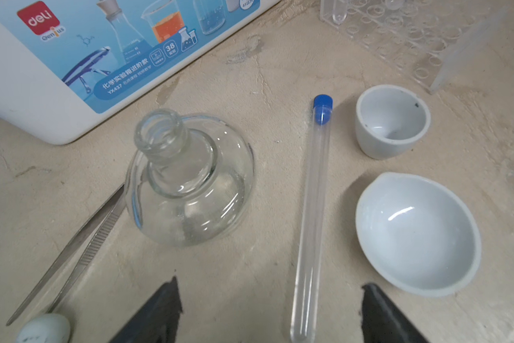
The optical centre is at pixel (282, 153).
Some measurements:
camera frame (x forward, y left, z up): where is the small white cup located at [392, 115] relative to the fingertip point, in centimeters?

(9.8, -9.1, 7.3)

